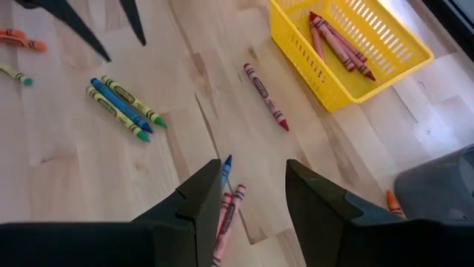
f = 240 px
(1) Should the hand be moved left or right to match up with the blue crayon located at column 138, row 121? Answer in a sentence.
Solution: From the hand's current position, the blue crayon located at column 138, row 121 is to the left.
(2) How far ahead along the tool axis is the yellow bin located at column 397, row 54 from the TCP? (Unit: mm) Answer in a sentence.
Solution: Projected onto the approach axis, the distance from the fingertips to the yellow bin comes to 185mm.
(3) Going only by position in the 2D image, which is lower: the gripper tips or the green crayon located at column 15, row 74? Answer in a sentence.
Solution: The gripper tips are lower in the 2D image.
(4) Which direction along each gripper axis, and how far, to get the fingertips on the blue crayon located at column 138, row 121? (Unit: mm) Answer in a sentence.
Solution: The fingertips will meet the blue crayon located at column 138, row 121 after a gripper-frame move of 110mm to the left, 21mm down and 140mm forward.
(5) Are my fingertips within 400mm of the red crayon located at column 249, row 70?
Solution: Yes.
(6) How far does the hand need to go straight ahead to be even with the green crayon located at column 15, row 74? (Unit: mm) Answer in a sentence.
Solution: Measured along the approach axis, the fingertips are short of the green crayon located at column 15, row 74 by 168mm.
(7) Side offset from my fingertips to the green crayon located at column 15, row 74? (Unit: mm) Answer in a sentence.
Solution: The lateral move that lines the hand up with the green crayon located at column 15, row 74 is 250mm to the left.
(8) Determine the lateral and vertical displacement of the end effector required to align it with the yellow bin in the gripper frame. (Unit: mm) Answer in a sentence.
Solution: Depth aside, aligning with the yellow bin needs a move of 170mm to the right and 43mm up.
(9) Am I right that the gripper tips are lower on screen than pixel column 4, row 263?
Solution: No.
